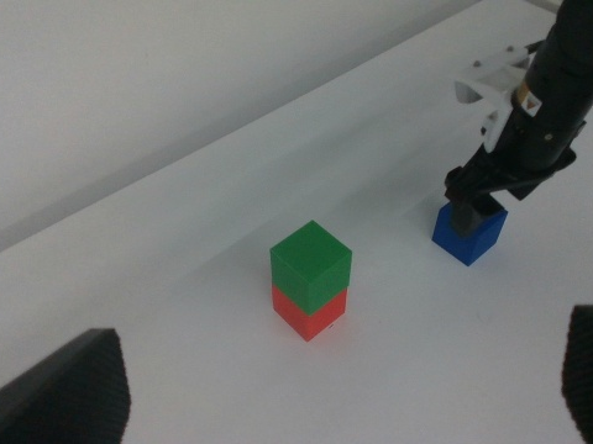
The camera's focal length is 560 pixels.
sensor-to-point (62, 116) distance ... 61.1 cm
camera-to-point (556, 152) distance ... 43.4 cm
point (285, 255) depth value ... 45.0 cm
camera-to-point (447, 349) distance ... 50.1 cm
